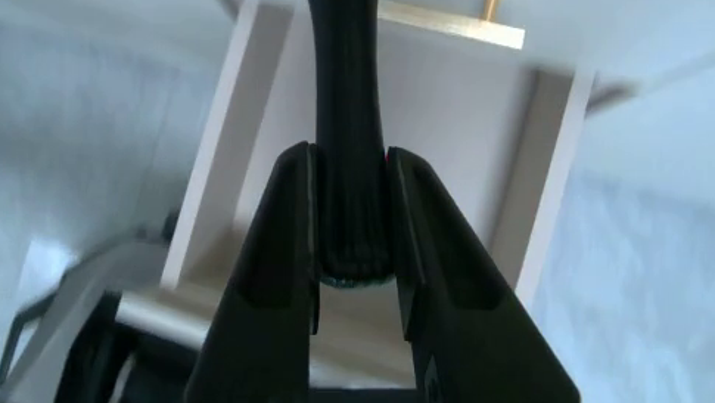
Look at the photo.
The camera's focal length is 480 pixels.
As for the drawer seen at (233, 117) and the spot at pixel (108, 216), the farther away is the spot at pixel (108, 216).
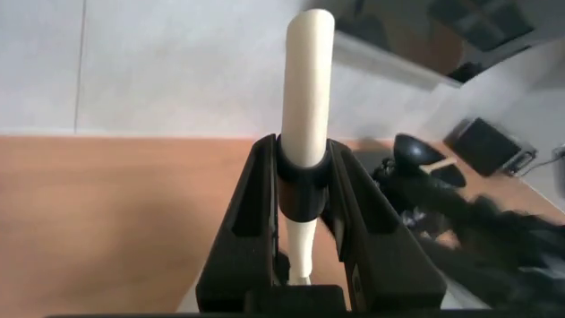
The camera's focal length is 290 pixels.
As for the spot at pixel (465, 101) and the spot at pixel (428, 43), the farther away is the spot at pixel (465, 101).
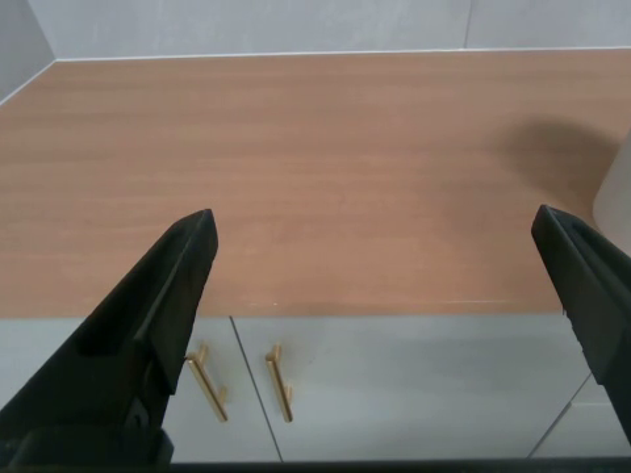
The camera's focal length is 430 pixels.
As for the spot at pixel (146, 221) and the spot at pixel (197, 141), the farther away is the spot at pixel (197, 141).
